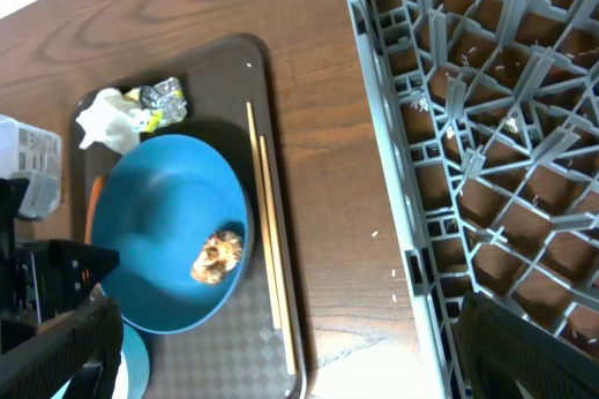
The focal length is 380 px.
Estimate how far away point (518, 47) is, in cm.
30.8
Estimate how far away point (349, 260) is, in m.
0.357
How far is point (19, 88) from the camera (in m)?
0.586
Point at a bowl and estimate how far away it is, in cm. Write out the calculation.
Location: (172, 197)
Opposite edges: (152, 139), (193, 328)
Apparent size = sqrt((193 - 152)^2 + (328 - 139)^2) = 193 px
Physical size: about 20.5 cm
Depth = focal length * physical size / apparent size = 380 * 20.5 / 193 = 40.4 cm
